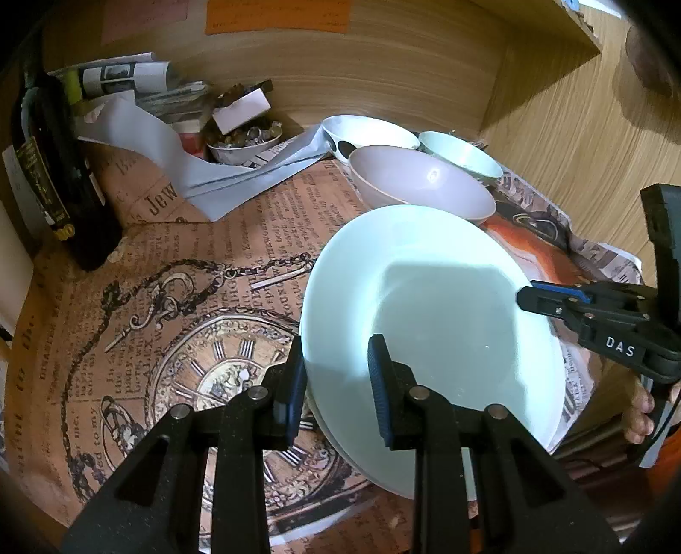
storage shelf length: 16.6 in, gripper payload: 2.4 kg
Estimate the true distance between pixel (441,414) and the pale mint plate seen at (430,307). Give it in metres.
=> 0.094 m.
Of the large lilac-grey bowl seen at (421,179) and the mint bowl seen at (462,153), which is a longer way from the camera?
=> The mint bowl.
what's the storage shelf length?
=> 16.6 in
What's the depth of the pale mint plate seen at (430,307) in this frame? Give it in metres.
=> 0.153 m.
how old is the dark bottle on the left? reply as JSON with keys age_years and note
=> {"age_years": null, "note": "can't tell the bottle's age from the photo"}
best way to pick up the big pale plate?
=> Grip it gently by the rim and keep it level so it doesn't slip or chip.
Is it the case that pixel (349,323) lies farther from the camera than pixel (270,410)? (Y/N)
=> Y.
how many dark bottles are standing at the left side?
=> just one
